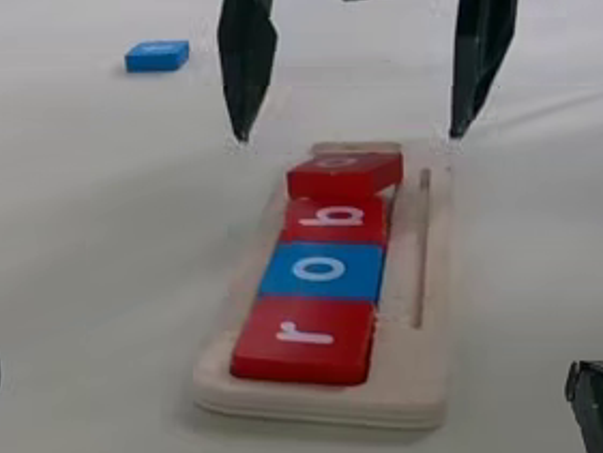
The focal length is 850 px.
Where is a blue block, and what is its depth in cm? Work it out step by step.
Position in the image: (305, 271)
Endpoints: (268, 267), (381, 274)
Size in the image = √((381 − 268)² + (274 − 267)²) = 113 px
Actual size ≈ 3.1 cm
Depth = focal length × actual size / size in the image = 850 × 3.1 / 113 = 23.3 cm
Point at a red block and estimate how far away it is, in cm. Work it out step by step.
Position in the image: (297, 338)
Endpoints: (240, 337), (369, 345)
Size in the image = √((369 − 240)² + (345 − 337)²) = 129 px
Actual size ≈ 3.1 cm
Depth = focal length × actual size / size in the image = 850 × 3.1 / 129 = 20.4 cm
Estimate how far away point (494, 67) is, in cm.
28.5
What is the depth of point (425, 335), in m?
0.207
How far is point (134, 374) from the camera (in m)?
0.218
